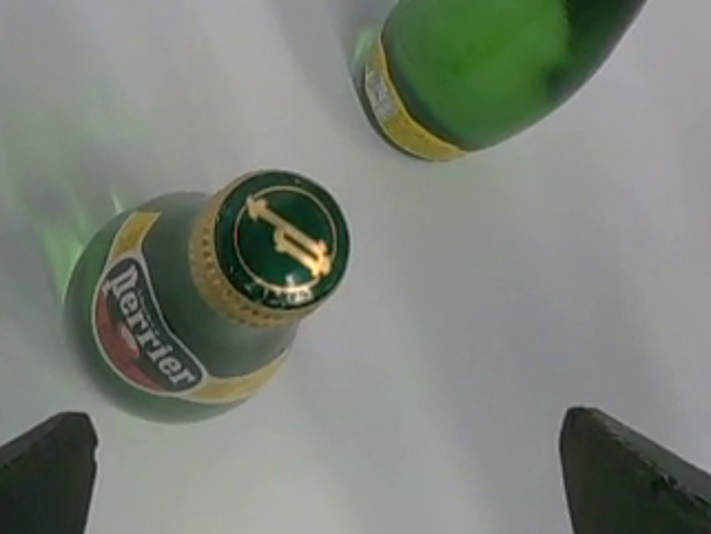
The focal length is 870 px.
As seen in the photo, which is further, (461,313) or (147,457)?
(461,313)

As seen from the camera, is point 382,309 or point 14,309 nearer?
point 14,309

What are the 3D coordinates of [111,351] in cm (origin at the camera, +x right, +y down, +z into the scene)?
(-6.1, 2.1, 21.4)

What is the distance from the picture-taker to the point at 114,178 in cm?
32.4

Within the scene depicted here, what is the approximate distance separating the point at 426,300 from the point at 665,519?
0.257m

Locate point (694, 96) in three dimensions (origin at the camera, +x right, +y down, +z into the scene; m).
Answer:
(0.162, -0.081, 0.423)

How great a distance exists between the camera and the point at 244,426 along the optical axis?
32.5 cm

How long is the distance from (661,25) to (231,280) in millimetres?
341

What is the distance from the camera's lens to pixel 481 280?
0.369 meters

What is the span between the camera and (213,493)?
1.042 feet

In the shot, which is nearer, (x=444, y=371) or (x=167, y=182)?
(x=167, y=182)

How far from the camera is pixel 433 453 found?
1.146 ft

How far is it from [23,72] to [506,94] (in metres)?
0.174

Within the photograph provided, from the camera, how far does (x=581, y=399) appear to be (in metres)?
0.377

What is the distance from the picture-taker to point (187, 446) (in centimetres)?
31.7

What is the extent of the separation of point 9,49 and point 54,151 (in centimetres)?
4.0

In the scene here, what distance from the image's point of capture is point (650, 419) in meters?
0.387

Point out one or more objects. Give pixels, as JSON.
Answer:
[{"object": "green glass bottle", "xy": [200, 322]}]
